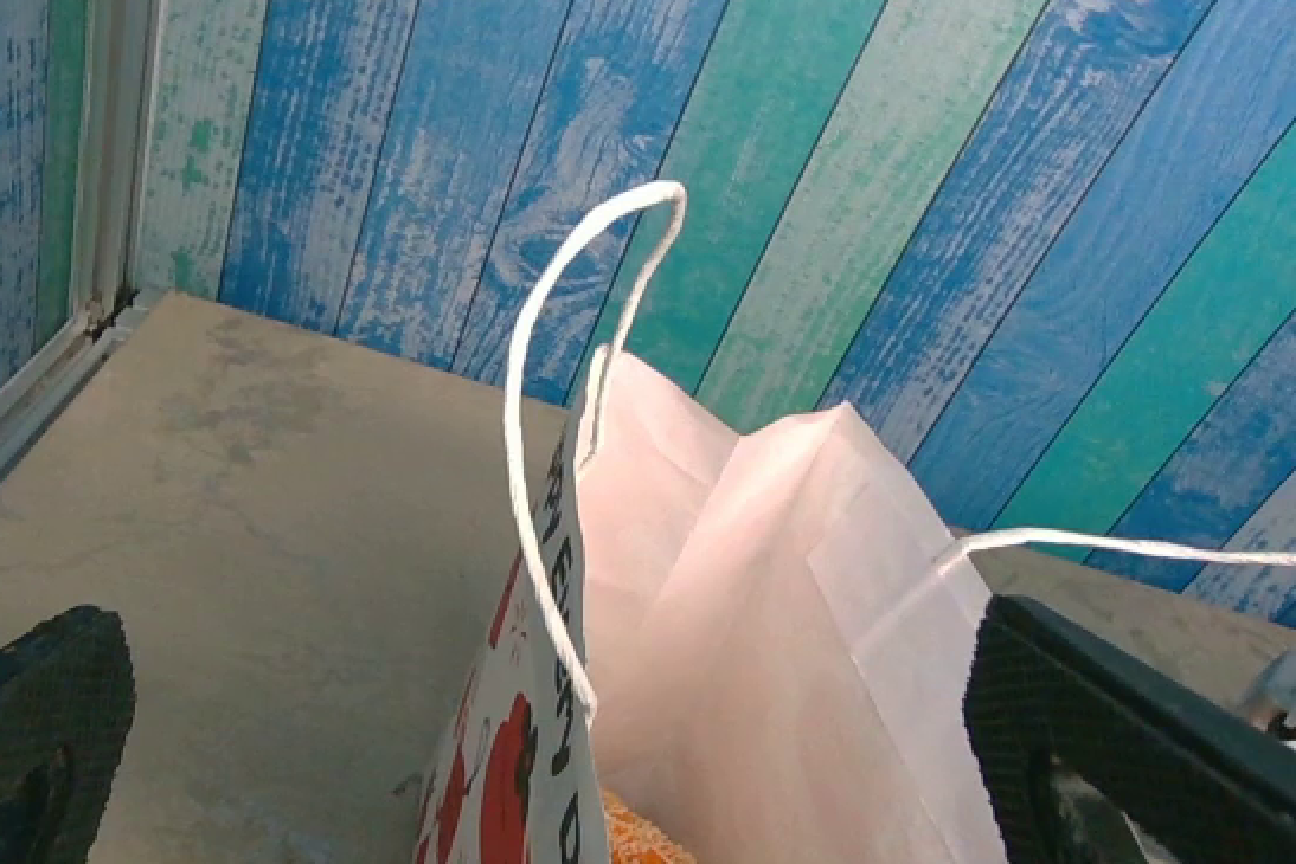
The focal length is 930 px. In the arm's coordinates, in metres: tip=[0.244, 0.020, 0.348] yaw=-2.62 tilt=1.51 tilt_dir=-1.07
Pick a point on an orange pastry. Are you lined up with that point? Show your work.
Orange pastry: pixel (636, 848)
Going straight down, the gripper lands: below the image
Offset right in the image ≈ 0.101 m
Offset up in the image ≈ 0.117 m
Image right, in the arm's axes = (cos(yaw), sin(yaw)) = (cos(-2.62), sin(-2.62)) = (-0.867, -0.498)
Image up, in the arm's axes = (-sin(yaw), cos(yaw)) = (0.498, -0.867)
Move = offset right × image right + offset up × image up = 0.101 × (-0.867, -0.498) + 0.117 × (0.498, -0.867) = (-0.029, -0.152) m
Goal = tip + move = (0.244, 0.020) + (-0.029, -0.152) = (0.215, -0.132) m
Distance to move = √((-0.029)² + (-0.152)²) = 0.155 m
Lined up (within 0.02 m)? 0.155 ≥ 0.02, so no
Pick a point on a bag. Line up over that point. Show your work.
Bag: pixel (771, 600)
Going straight down, the gripper lands: below the image
Offset right in the image ≈ 0.132 m
Offset up in the image ≈ 0.176 m
Image right, in the arm's axes = (cos(yaw), sin(yaw)) = (cos(-2.62), sin(-2.62)) = (-0.867, -0.498)
Image up, in the arm's axes = (-sin(yaw), cos(yaw)) = (0.498, -0.867)
Move = offset right × image right + offset up × image up = 0.132 × (-0.867, -0.498) + 0.176 × (0.498, -0.867) = (-0.027, -0.218) m
Goal = tip + move = (0.244, 0.020) + (-0.027, -0.218) = (0.217, -0.198) m
Distance to move = √((-0.027)² + (-0.218)²) = 0.220 m
Lined up before the move (within 0.02 m)? 0.220 ≥ 0.02, so no
